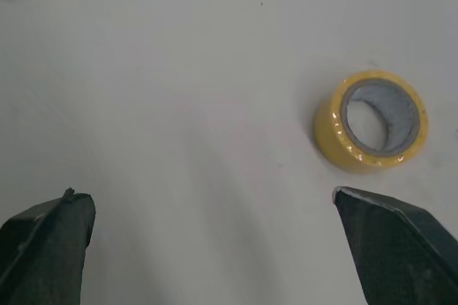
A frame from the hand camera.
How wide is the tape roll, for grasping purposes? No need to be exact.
About 5 cm.
